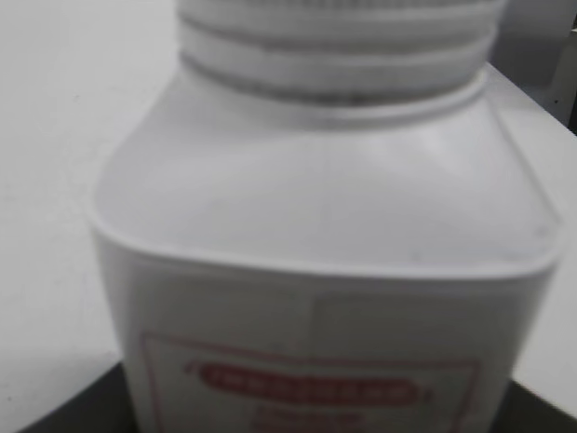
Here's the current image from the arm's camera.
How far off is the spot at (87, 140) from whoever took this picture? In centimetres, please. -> 24.9
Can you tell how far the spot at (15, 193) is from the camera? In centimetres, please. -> 20.7
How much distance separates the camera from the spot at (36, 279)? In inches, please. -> 6.5
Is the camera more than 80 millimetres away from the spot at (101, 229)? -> Yes
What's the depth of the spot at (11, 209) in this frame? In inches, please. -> 7.8
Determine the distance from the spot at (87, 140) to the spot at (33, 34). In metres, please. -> 0.231
